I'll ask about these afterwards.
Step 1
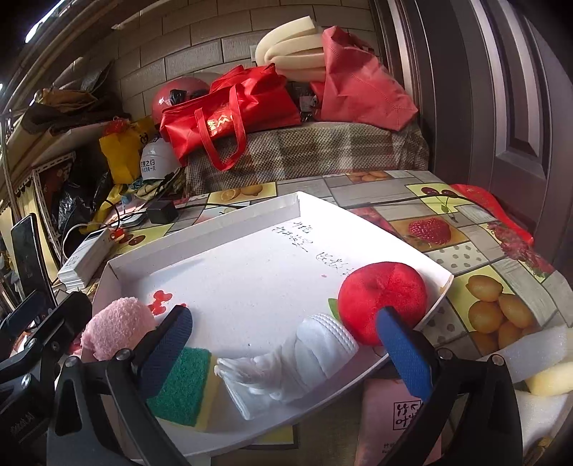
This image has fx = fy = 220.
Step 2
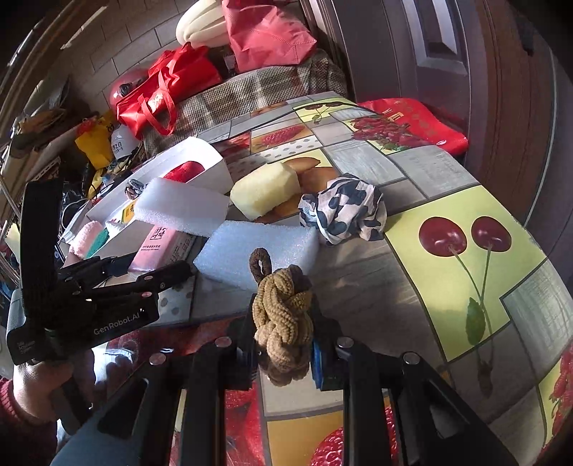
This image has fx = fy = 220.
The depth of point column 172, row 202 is 181 millimetres.
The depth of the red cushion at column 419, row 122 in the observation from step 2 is 441 millimetres.
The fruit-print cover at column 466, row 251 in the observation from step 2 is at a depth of 116 millimetres.
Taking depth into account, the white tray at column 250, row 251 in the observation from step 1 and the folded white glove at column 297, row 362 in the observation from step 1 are 179 millimetres apart.
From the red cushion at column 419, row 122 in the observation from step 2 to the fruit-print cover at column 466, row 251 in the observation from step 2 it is 516 millimetres.
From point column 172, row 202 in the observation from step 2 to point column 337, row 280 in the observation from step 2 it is 155 millimetres.
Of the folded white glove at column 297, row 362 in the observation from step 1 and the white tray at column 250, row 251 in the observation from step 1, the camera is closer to the folded white glove.
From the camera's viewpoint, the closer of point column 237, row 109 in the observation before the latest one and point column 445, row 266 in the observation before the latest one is point column 445, row 266 in the observation before the latest one.
